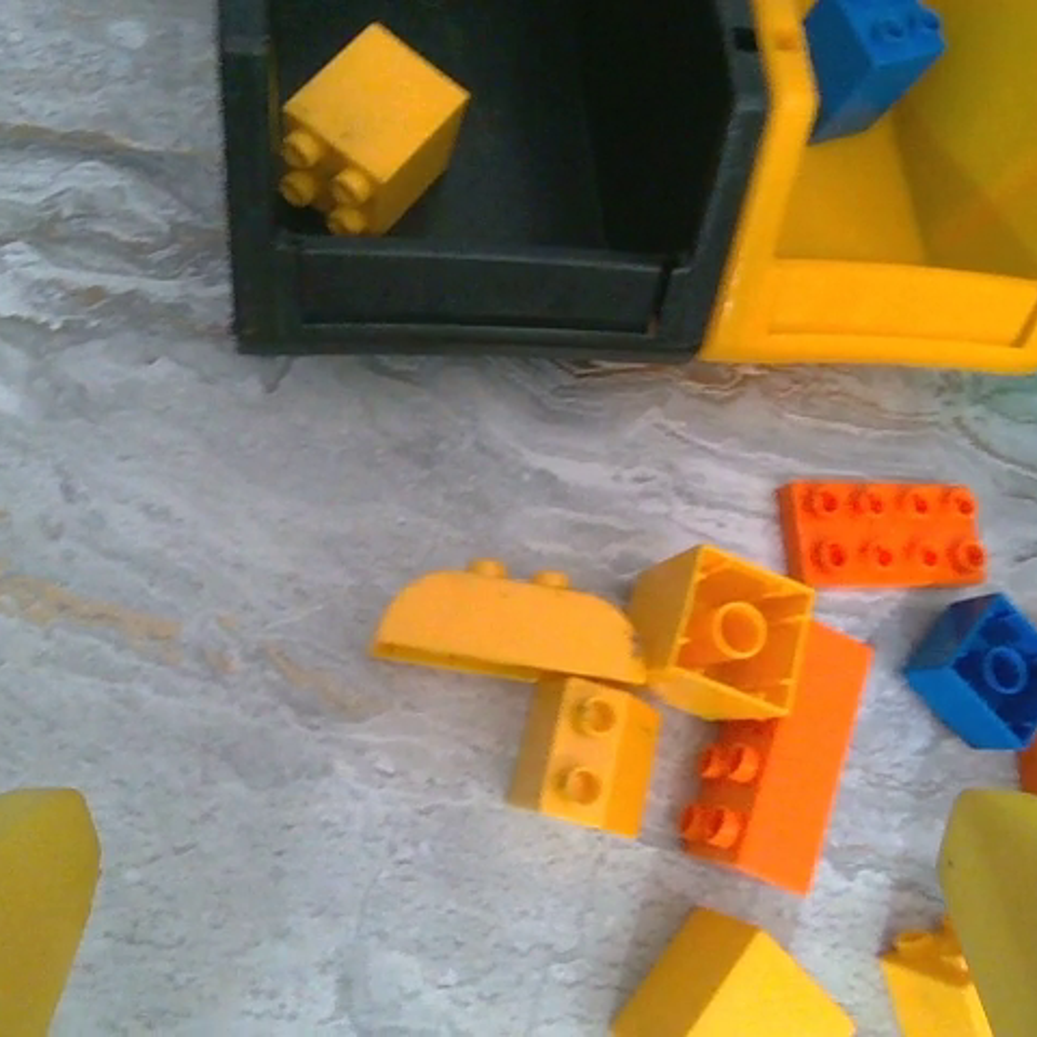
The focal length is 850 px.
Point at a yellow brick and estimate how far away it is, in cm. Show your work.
Position in the image: (586, 752)
Edge pixels: (571, 822), (606, 685)
Apparent size = sqrt((606 - 571)^2 + (822 - 685)^2) = 141 px
True size ≈ 3.1 cm
Depth = focal length * true size / apparent size = 850 * 3.1 / 141 = 18.7 cm
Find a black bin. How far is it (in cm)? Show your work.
Position in the image: (454, 303)
Edge pixels: (225, 179), (746, 179)
Apparent size = 746 - 225 = 521 px
True size ≈ 11.8 cm
Depth = focal length * true size / apparent size = 850 * 11.8 / 521 = 19.3 cm
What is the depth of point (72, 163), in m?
0.228
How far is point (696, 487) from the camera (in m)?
0.252
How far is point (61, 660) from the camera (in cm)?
19.7
